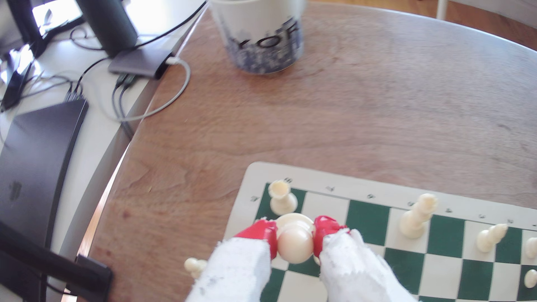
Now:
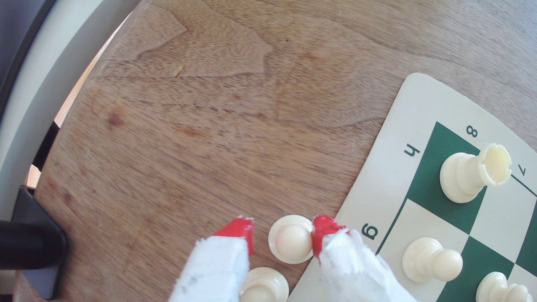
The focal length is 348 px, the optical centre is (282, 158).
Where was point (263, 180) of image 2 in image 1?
[192, 226]
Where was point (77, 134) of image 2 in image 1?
[109, 224]
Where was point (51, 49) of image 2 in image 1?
[79, 184]
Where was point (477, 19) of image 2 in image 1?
[292, 117]
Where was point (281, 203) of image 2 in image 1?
[202, 233]
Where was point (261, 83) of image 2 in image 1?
[185, 187]
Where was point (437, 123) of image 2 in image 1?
[266, 183]
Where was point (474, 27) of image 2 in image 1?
[290, 123]
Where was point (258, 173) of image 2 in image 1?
[190, 223]
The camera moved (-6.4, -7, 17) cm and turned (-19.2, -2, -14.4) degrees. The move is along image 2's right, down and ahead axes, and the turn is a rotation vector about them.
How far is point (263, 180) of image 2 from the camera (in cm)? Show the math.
In image 1: (192, 226)
Lens distortion: small
Without the rotation = (192, 226) rotated by (19.2, 2, 14.4) degrees = (205, 86)
Disparity in y = 86 - 180 = -94 px
Pixels from centre = 86 - 158 = -72 px
Depth = (focal length * move down - pixels from centre * move ahead) / disparity = (348 * (-7) - (-72) * 17) / (-94) = (-2436 - (-1224)) / (-94) = -1212 / (-94) = 12.9 cm
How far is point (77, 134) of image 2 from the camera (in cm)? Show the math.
In image 1: (109, 224)
Lens distortion: too large to triangulate
Depth by eye ≈ 14.5 cm
